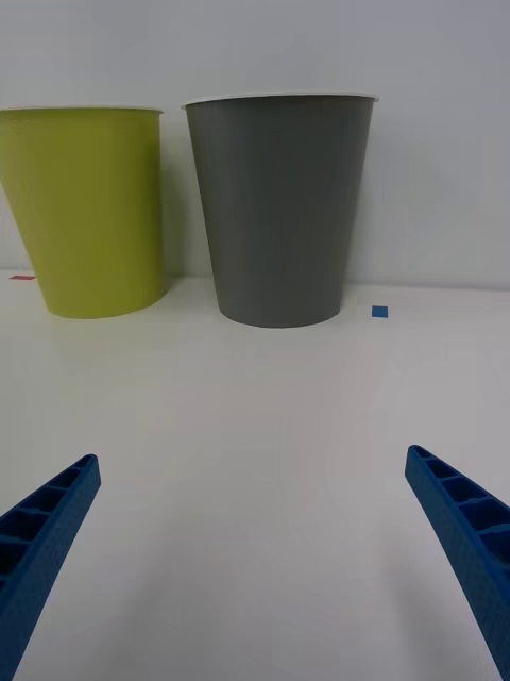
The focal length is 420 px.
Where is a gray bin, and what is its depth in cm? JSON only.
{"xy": [278, 197], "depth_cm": 39.7}
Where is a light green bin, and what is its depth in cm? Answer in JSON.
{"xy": [87, 206], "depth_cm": 45.0}
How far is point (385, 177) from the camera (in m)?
0.533
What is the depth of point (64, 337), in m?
0.459
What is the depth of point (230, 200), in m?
0.414
